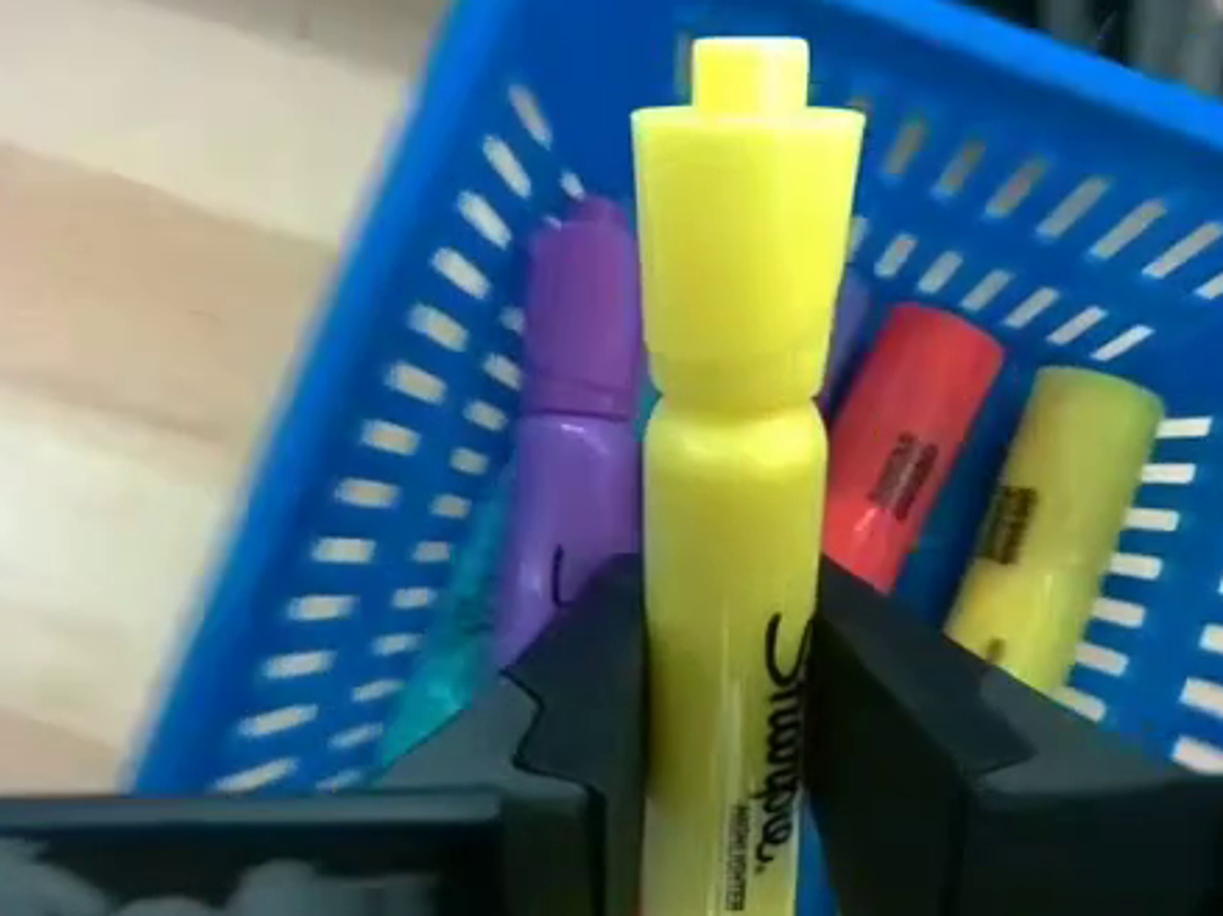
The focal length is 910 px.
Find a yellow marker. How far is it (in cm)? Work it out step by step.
Pixel: (1048, 509)
Opposite edges: (993, 502), (1116, 547)
Apparent size = √((1116 − 993)² + (547 − 502)²) = 131 px
True size ≈ 1.9 cm
Depth = focal length × true size ÷ apparent size = 910 × 1.9 ÷ 131 = 13.2 cm
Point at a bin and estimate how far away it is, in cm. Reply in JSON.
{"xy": [386, 537], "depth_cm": 11.9}
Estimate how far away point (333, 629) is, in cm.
11.5
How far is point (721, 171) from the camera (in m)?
0.073
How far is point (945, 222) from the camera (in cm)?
12.4
